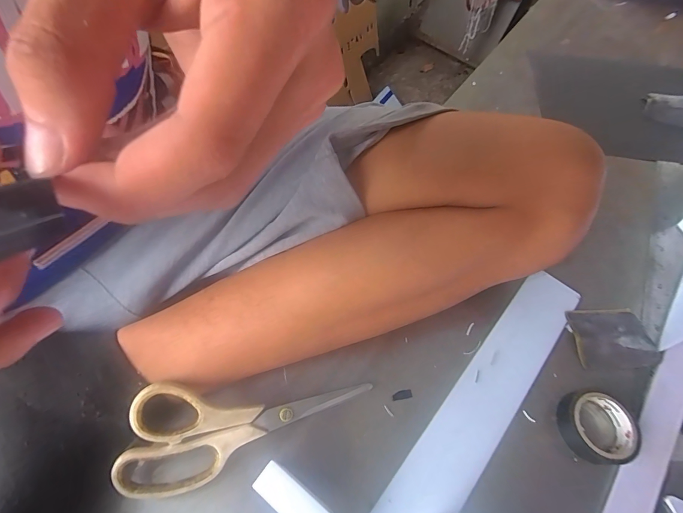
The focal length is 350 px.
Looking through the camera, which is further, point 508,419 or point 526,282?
point 526,282

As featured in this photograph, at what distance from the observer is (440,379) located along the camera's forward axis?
305 mm

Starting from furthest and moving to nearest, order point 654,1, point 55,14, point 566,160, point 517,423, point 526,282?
1. point 654,1
2. point 526,282
3. point 517,423
4. point 566,160
5. point 55,14

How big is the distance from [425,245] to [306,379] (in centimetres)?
15.1

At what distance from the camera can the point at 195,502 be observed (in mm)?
258

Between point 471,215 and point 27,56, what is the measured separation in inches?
9.72

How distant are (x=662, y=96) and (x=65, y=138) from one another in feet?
2.275

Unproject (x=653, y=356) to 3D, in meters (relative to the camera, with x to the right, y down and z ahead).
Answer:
(0.282, 0.090, 0.319)

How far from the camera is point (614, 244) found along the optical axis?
38.9 centimetres

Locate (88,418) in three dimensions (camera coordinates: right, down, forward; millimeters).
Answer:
(-173, 111, 242)

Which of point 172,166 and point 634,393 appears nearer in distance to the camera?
point 172,166

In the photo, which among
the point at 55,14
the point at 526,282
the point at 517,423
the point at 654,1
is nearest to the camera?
the point at 55,14

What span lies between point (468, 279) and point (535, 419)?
0.440ft

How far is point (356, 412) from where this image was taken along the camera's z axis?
0.952 ft

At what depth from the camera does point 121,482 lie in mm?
240

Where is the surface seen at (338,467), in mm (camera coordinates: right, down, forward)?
(-2, 160, 268)

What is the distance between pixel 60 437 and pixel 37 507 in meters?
0.038

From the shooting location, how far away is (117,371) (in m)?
0.259

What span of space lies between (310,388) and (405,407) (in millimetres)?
81

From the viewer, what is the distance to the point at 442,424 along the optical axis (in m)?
0.288

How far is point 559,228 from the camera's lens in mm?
256

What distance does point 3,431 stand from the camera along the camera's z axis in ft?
0.762
